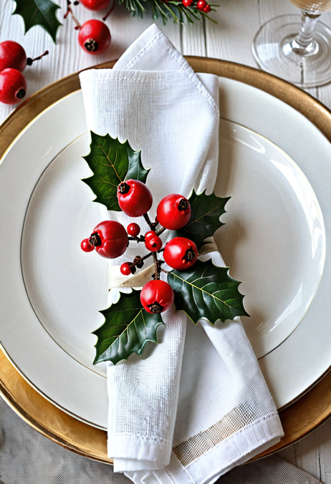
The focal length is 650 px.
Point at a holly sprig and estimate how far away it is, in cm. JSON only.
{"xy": [185, 285], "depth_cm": 49.2}
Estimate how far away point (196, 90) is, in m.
0.558
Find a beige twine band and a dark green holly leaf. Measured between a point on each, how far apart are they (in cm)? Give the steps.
Beige twine band: pixel (145, 273), depth ≈ 50.4 cm
Dark green holly leaf: pixel (111, 168), depth ≈ 50.2 cm
Difference across the image ≈ 8.5 cm
Depth difference = 50.4 - 50.2 = 0.2 cm
Distance = sqrt(difference across the image^2 + depth difference^2) = sqrt(8.5^2 + 0.2^2) = 8.5 cm
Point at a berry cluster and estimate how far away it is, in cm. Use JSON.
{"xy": [152, 240], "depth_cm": 48.2}
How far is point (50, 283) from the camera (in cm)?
53.5
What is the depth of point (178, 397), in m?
0.493
